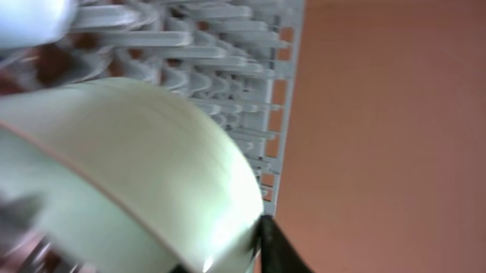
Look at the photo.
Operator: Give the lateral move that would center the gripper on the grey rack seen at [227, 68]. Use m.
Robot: left by 0.022
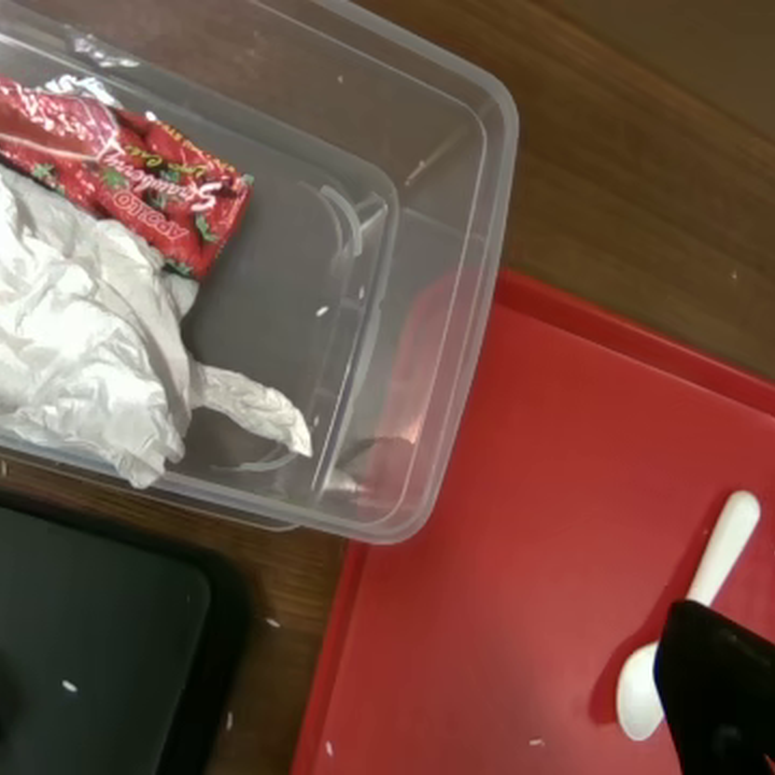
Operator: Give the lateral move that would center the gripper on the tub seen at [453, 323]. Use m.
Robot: right by 0.048
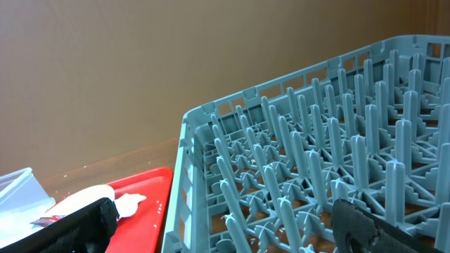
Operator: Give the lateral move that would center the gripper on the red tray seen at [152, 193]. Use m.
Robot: left by 0.138
